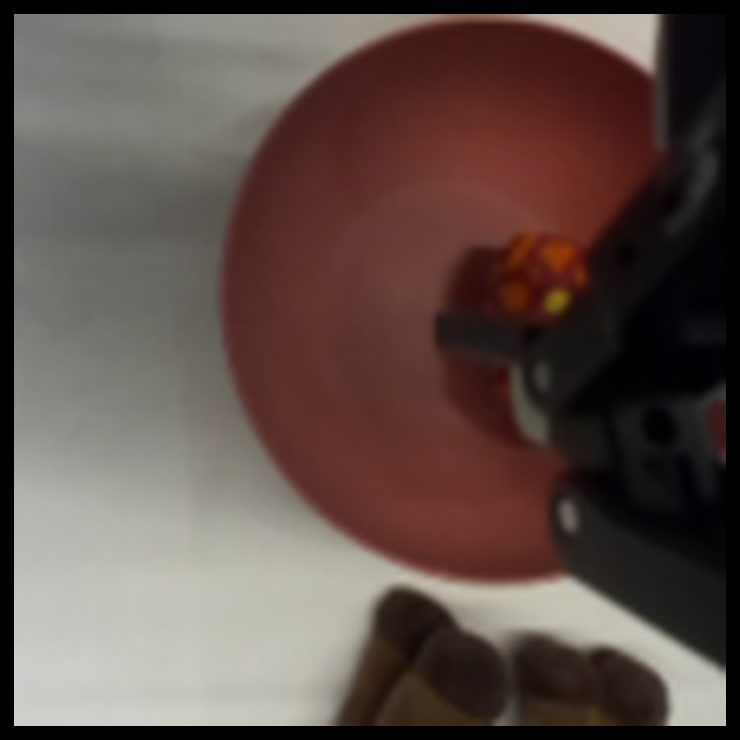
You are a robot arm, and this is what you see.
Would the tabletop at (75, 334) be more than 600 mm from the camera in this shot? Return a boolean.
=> false
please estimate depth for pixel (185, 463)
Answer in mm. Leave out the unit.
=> 286
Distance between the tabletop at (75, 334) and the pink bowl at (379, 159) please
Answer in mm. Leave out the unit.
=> 126
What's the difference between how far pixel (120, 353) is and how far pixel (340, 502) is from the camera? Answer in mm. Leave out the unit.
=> 39
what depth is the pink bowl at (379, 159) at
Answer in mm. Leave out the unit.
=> 277
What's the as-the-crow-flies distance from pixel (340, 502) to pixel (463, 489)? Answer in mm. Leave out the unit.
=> 59
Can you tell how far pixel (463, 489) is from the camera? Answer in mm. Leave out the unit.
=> 283
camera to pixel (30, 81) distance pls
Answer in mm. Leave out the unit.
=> 271
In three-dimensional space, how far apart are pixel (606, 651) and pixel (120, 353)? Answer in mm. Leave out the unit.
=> 210
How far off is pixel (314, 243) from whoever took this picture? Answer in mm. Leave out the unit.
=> 277
